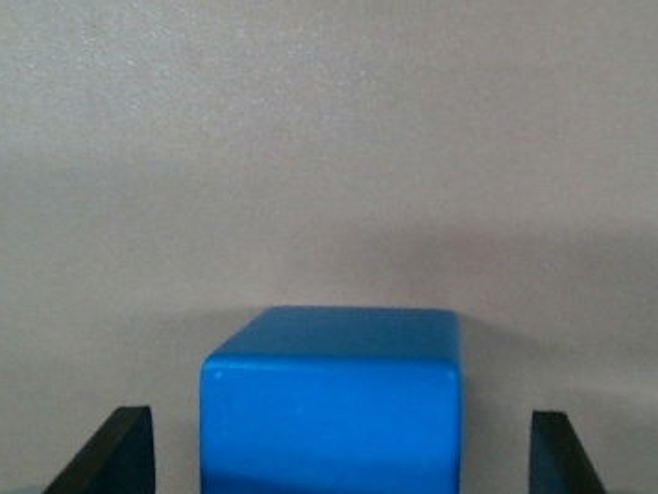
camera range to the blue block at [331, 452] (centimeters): 14
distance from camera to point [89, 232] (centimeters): 20
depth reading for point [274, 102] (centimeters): 19
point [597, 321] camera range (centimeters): 18
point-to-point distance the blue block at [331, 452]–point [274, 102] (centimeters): 9
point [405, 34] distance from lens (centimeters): 18
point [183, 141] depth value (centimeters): 19
